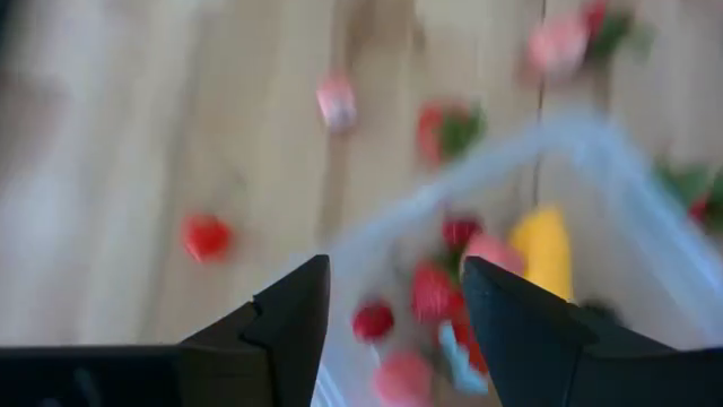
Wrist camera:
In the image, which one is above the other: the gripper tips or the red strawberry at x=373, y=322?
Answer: the gripper tips
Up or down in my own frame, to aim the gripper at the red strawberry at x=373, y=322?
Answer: down
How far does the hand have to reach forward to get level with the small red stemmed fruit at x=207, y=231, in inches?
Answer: 4.2 in
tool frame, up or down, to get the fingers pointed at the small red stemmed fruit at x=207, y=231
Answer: down
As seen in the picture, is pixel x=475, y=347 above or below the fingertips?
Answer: below
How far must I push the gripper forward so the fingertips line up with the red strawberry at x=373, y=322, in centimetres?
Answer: 8.0 cm
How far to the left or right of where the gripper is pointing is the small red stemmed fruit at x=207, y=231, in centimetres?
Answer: 10.6 cm to the left
